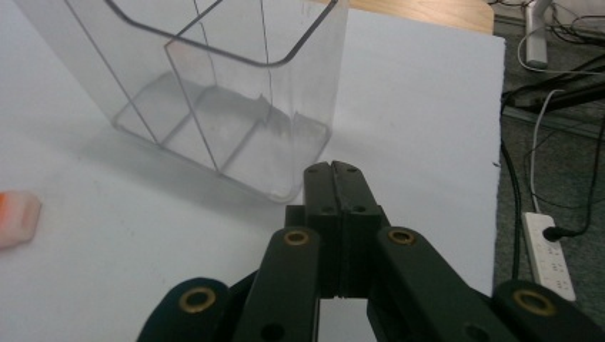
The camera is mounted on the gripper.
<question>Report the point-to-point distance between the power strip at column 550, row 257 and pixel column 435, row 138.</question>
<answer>33.6 in</answer>
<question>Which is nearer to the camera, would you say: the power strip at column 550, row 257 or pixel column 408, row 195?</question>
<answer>pixel column 408, row 195</answer>
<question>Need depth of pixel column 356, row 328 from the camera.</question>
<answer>5.1 in</answer>
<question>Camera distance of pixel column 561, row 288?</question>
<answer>29.2 in</answer>
